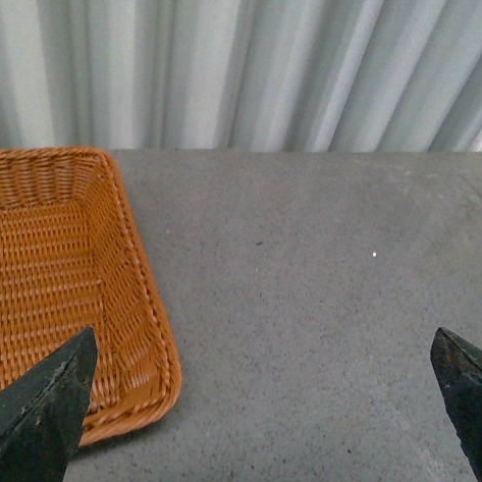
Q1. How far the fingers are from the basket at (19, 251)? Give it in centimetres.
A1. I'd put it at 38.8 centimetres.

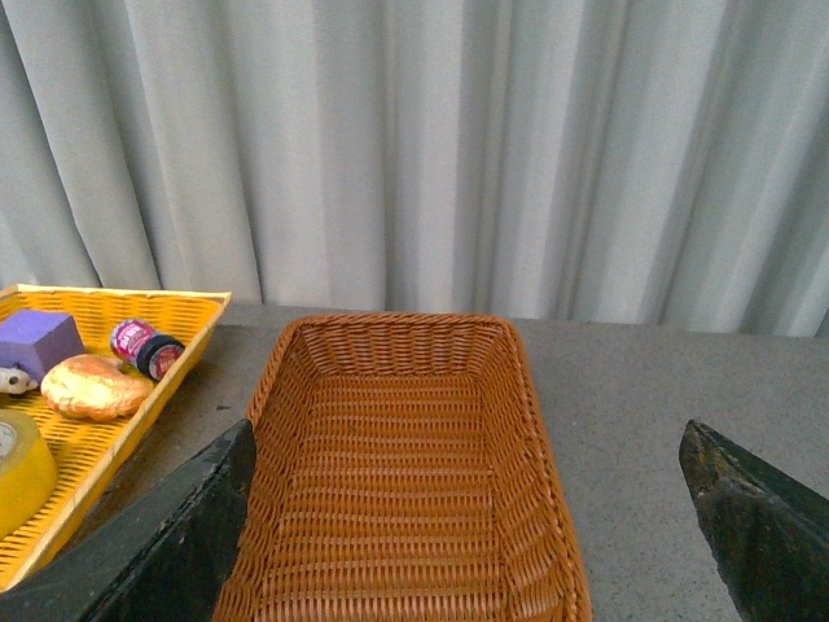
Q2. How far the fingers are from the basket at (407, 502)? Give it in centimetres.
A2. I'd put it at 33.7 centimetres.

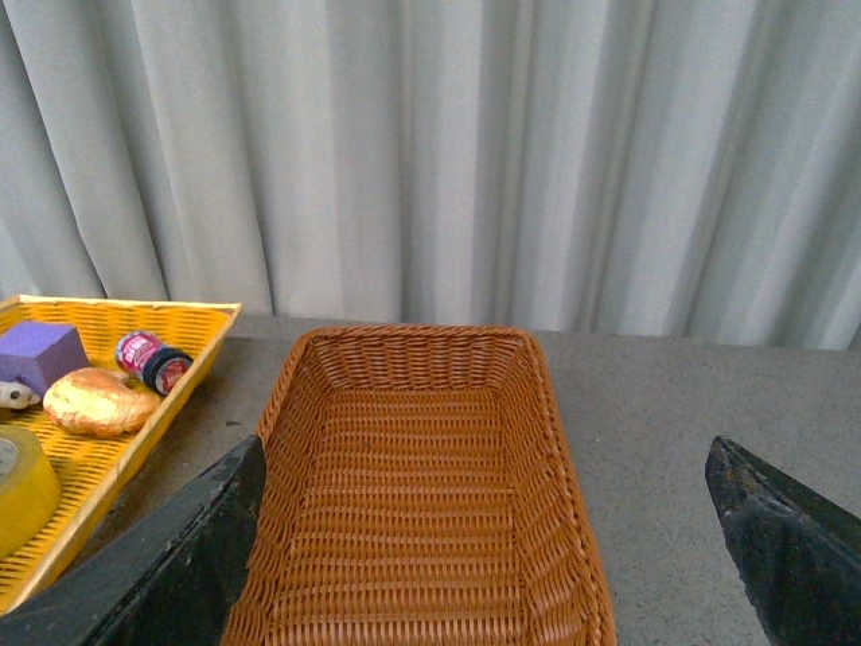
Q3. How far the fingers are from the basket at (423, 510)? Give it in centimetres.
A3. I'd put it at 34.3 centimetres.

